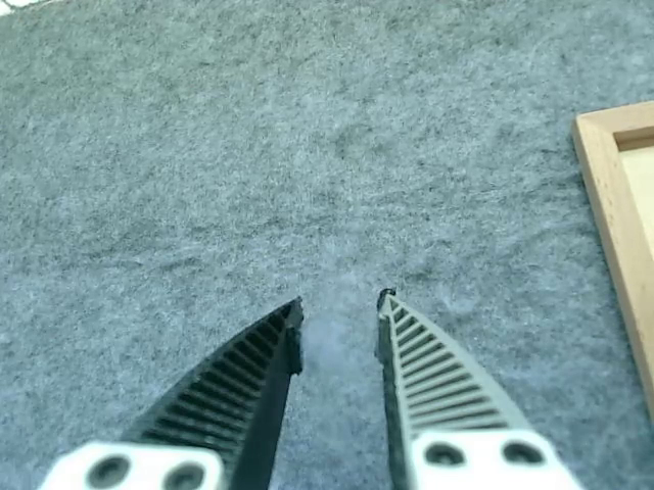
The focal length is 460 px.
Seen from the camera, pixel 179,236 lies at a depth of 189 millimeters.
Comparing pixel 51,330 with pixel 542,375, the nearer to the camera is pixel 542,375.
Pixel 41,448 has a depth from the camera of 174 millimeters.
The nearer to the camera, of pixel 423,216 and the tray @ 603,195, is the tray @ 603,195.
